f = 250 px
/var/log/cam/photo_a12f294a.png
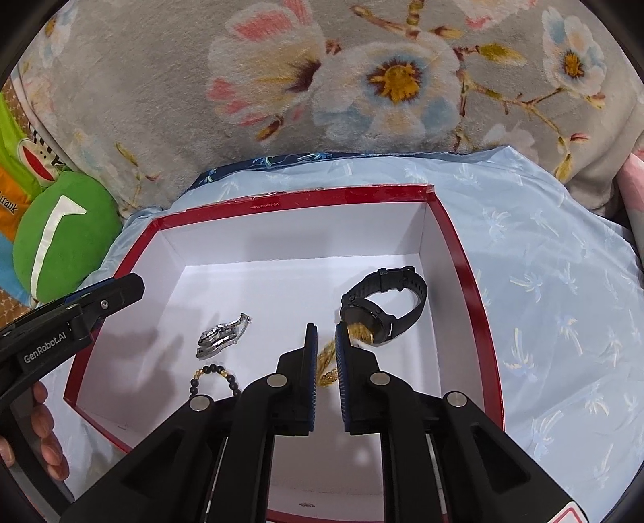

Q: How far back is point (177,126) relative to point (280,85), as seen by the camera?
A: 4.0 centimeters
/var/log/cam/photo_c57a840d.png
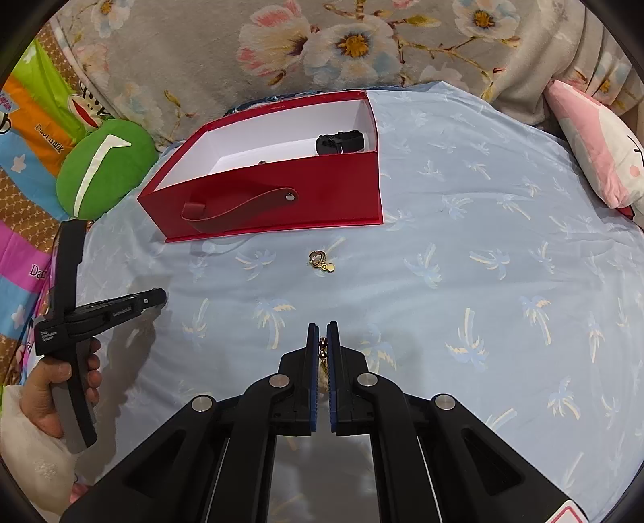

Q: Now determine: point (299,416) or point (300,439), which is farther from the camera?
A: point (300,439)
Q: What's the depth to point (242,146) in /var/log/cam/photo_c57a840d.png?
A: 44.8 centimeters
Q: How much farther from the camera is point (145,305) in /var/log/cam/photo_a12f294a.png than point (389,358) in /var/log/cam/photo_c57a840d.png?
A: 5.5 centimeters
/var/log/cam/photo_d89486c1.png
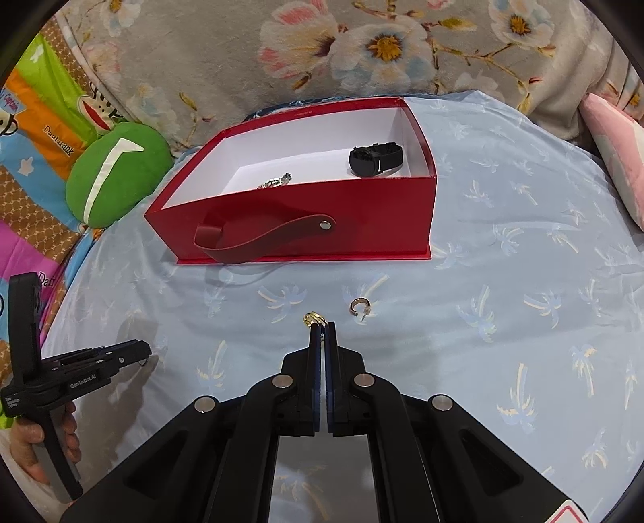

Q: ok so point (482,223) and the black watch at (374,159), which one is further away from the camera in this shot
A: the black watch at (374,159)
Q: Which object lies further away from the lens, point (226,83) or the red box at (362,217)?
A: point (226,83)
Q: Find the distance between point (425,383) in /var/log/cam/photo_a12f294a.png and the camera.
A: 17.8 centimeters
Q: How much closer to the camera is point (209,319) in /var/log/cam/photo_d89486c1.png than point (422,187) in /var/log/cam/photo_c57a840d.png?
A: 6.5 centimeters
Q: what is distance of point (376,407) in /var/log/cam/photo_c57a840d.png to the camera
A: 6.7 centimeters
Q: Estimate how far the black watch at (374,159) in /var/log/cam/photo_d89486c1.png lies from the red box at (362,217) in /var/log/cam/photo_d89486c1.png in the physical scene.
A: 13.6 centimeters
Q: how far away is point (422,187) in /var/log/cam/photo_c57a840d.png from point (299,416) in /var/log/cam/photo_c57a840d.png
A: 31.8 centimeters
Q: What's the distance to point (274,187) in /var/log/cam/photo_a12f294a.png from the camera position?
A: 31.9 centimeters
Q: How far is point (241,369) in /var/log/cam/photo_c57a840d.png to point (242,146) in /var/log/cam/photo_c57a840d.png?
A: 43.3 centimeters
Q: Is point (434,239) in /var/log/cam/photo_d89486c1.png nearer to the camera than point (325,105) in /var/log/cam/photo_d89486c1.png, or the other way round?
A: point (434,239) in /var/log/cam/photo_d89486c1.png
